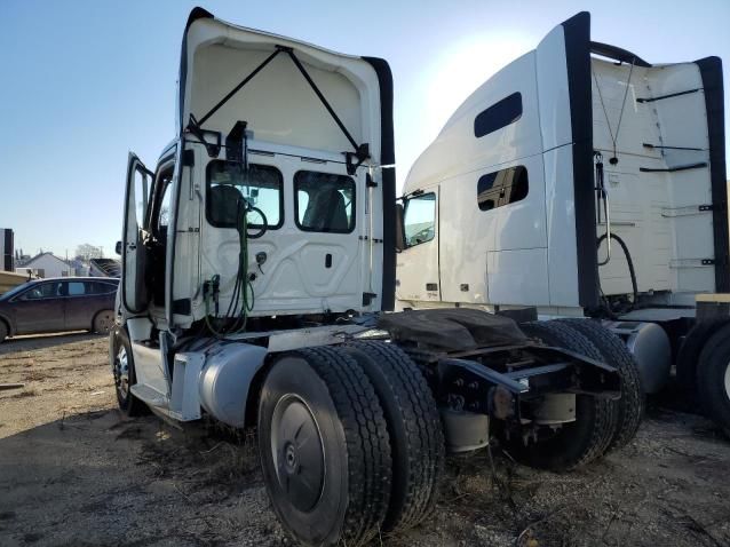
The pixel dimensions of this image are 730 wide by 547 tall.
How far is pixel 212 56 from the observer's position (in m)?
4.58

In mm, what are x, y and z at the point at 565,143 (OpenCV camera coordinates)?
(1988, -1285, 5125)

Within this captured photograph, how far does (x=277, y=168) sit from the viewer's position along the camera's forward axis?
4684mm

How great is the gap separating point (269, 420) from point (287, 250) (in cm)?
201

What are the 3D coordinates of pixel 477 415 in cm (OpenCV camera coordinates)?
(57, 72, 262)

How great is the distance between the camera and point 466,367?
2.63m

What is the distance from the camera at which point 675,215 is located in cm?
596

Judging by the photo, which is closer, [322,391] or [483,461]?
[322,391]

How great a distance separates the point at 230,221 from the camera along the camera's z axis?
4520mm

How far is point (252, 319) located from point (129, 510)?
1881 millimetres

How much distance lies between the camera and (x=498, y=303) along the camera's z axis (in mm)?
6039

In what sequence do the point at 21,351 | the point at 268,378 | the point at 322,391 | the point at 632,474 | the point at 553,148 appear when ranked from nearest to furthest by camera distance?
1. the point at 322,391
2. the point at 268,378
3. the point at 632,474
4. the point at 553,148
5. the point at 21,351

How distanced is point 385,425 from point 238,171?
2907 mm

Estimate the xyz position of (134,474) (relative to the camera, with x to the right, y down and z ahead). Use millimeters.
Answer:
(-1783, 1553, 4004)

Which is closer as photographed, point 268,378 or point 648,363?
point 268,378

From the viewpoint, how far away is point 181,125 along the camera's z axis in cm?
427

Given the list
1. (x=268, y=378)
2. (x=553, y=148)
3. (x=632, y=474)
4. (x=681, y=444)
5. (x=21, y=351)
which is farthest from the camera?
(x=21, y=351)

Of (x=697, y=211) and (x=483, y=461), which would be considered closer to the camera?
(x=483, y=461)

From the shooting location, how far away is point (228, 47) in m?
4.59

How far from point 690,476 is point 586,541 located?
1442mm

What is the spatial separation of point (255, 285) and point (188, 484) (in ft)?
5.53

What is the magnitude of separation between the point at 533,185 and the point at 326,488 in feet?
13.5

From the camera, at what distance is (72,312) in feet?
43.1
